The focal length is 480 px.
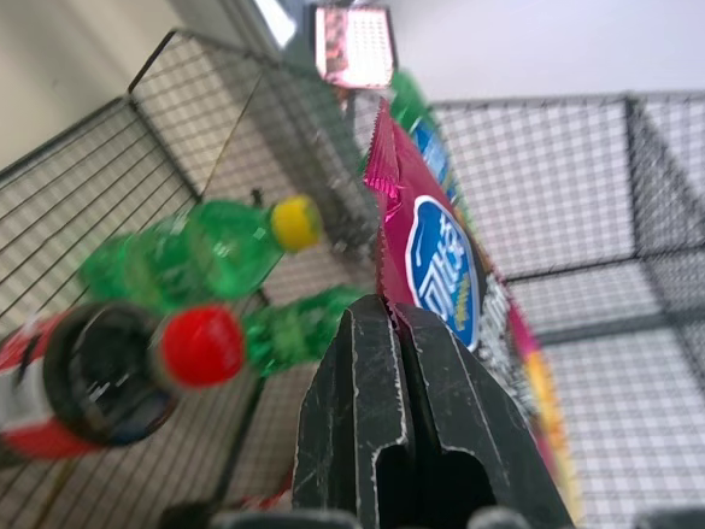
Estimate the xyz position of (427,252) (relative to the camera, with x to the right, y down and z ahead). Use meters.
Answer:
(0.021, -0.003, 0.133)

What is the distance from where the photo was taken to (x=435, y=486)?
0.062 metres

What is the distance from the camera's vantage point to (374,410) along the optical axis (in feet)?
0.207

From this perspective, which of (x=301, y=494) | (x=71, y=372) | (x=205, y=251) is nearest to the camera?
(x=301, y=494)

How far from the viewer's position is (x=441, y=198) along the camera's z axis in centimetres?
16.2

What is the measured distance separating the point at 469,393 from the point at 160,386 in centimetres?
14.4

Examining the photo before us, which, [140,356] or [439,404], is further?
[140,356]

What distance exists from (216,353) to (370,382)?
115mm

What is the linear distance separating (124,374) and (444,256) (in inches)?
4.84

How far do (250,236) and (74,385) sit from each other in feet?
0.402

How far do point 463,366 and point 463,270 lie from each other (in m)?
0.086

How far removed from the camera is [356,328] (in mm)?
79

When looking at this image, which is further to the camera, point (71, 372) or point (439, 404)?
point (71, 372)

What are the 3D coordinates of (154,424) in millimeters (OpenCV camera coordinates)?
(-78, 63, 185)

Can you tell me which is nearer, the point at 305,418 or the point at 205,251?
the point at 305,418

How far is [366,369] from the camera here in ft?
0.229

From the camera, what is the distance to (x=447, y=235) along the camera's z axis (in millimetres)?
151

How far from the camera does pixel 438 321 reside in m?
0.081

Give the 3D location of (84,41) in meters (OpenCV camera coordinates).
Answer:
(-0.211, -0.176, 0.368)

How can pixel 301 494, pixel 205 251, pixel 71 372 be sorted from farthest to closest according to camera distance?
pixel 205 251 > pixel 71 372 > pixel 301 494

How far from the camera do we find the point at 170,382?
174 mm

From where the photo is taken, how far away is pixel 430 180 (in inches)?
6.24

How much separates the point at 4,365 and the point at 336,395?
0.171m
